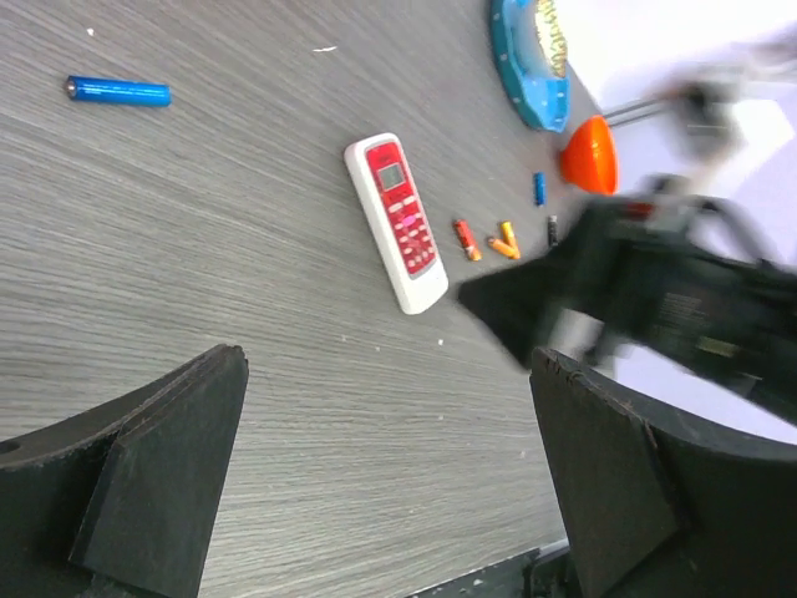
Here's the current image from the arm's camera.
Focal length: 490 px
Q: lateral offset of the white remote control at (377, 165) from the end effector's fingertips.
left 1.0 cm
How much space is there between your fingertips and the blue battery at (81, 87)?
18.0 cm
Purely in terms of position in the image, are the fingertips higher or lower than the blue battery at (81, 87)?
lower
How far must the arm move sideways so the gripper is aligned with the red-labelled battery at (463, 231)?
right 6.4 cm
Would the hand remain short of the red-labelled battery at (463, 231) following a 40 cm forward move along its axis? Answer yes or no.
no
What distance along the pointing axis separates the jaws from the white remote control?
21.4 cm
